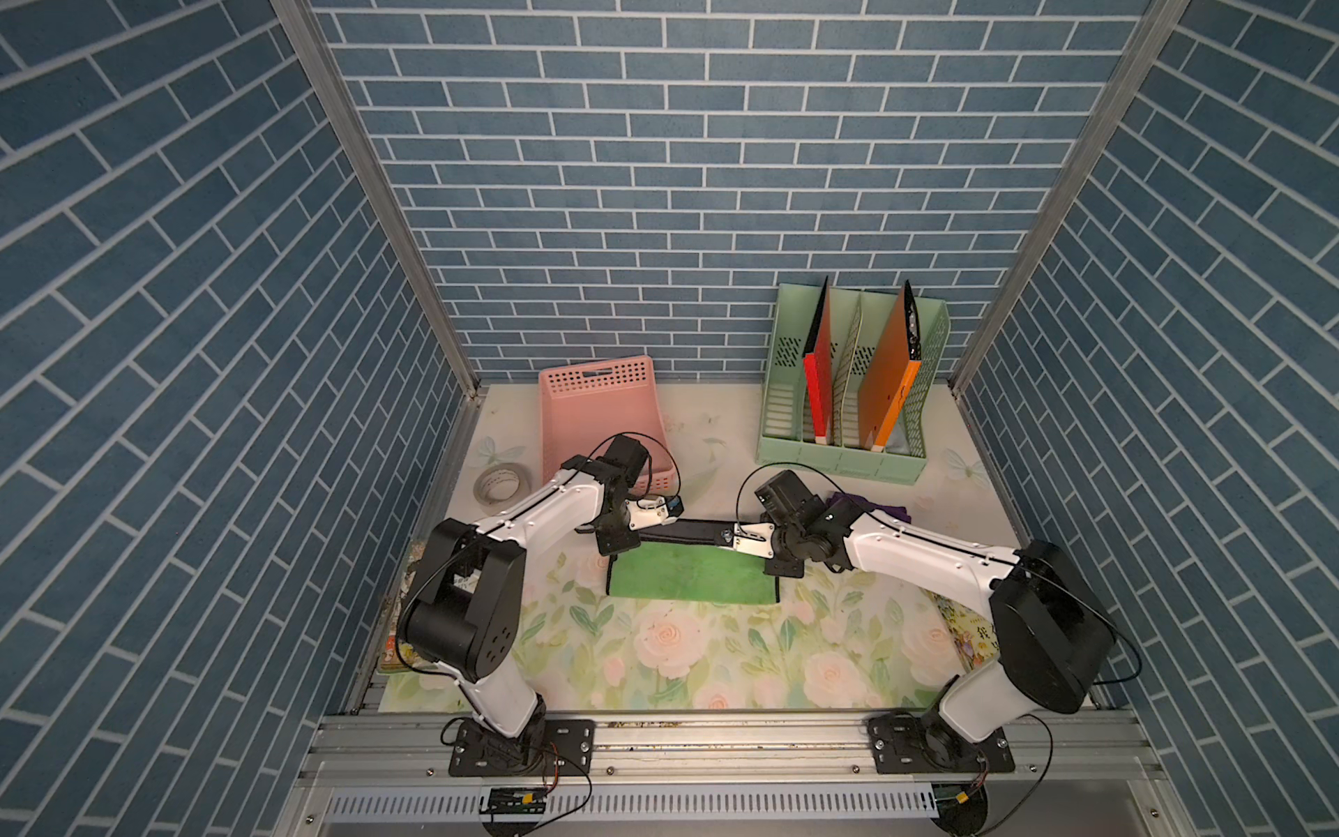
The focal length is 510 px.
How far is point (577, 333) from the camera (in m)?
1.187
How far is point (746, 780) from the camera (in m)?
0.723
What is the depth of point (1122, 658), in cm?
80.5
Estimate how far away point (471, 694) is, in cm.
54.0
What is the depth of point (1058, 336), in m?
0.937
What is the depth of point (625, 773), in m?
0.749
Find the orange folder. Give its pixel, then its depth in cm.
(882, 400), 93.5 cm
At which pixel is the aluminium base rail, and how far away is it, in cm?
(741, 773), 73.7 cm
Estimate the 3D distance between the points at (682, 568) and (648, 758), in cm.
29.0
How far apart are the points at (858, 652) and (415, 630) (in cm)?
66.6
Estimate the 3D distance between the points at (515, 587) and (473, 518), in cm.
57.5
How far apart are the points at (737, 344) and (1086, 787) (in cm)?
96.7
